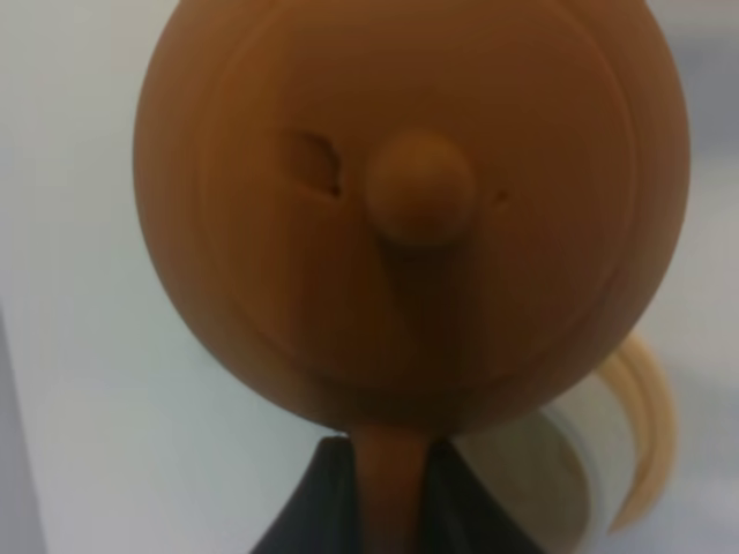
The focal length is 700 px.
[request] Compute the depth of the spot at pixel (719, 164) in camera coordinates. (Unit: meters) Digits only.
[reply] 0.188
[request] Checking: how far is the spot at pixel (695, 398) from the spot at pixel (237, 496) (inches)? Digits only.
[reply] 7.6
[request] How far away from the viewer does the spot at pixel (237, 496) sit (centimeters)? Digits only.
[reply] 30.6
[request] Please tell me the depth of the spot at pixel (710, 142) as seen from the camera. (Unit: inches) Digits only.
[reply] 7.4
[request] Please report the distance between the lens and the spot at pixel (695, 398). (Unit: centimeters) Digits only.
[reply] 19.6
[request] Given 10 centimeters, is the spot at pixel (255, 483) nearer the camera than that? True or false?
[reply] False.
